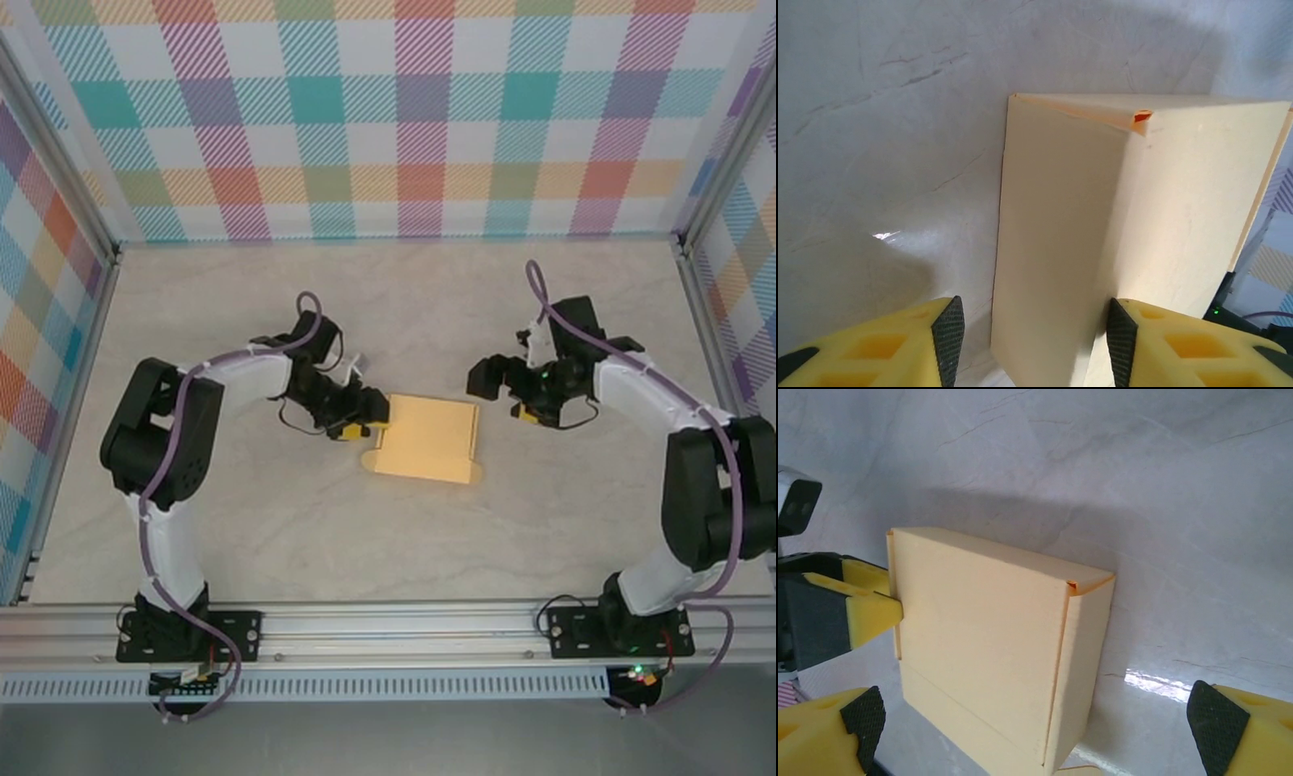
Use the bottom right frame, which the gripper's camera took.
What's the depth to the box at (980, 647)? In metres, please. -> 0.177 m
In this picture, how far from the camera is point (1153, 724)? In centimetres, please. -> 16.7 cm
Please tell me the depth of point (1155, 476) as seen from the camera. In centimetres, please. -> 14.1 cm
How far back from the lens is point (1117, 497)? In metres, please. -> 0.154 m
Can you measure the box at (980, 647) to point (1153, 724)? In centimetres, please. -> 10.2 cm
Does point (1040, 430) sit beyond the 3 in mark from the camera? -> yes
